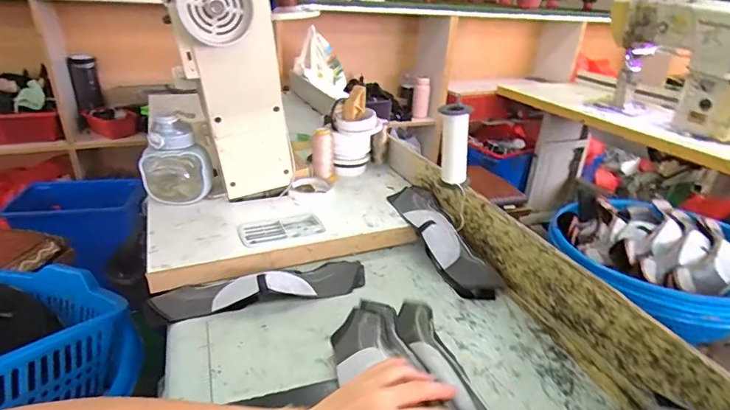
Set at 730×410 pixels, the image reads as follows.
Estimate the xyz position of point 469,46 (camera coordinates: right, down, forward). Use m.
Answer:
(0.475, -0.724, 1.958)

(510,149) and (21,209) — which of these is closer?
(21,209)

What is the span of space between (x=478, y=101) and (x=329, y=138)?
1293mm

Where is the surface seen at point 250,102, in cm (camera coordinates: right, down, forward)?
(-19.9, -17.7, 74.7)

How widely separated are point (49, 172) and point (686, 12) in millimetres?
2287

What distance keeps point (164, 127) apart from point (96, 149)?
102.4cm

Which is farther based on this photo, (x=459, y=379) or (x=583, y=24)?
(x=583, y=24)

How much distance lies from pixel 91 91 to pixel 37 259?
869 millimetres

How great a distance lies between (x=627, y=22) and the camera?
152.6cm

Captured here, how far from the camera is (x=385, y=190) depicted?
36.68 inches

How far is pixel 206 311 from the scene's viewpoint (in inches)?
23.98

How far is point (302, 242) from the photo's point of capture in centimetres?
72.9

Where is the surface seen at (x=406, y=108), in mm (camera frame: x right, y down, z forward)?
(207, -478, 2136)

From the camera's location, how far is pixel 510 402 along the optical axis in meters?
0.513

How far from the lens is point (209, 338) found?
1.868 feet

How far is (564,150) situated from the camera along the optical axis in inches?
81.09

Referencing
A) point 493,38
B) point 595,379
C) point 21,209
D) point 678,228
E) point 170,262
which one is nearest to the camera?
point 595,379

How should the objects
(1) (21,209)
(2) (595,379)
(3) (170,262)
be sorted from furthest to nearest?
1. (1) (21,209)
2. (3) (170,262)
3. (2) (595,379)

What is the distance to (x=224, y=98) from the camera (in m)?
0.728

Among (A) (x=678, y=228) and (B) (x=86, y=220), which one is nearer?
(A) (x=678, y=228)

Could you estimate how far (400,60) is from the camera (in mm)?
2178

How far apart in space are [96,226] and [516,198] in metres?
1.426

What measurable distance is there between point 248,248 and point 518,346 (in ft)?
1.420
